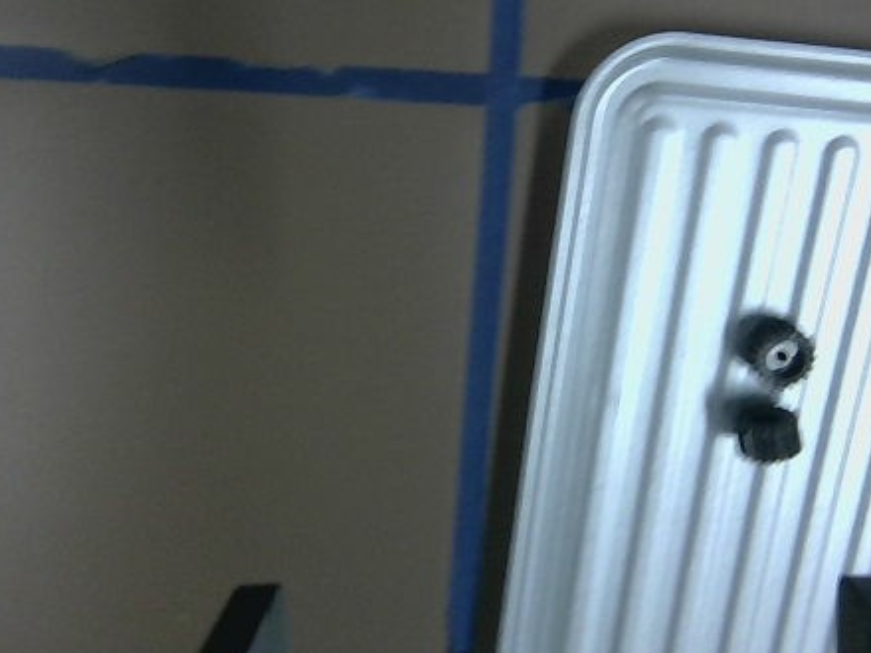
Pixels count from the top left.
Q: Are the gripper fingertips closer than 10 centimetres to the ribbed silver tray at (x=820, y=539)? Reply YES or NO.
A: NO
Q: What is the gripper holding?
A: Nothing
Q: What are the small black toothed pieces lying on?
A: A ribbed metallic tray
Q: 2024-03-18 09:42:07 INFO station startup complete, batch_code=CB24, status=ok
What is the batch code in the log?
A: CB24
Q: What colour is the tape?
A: The tape is blue.
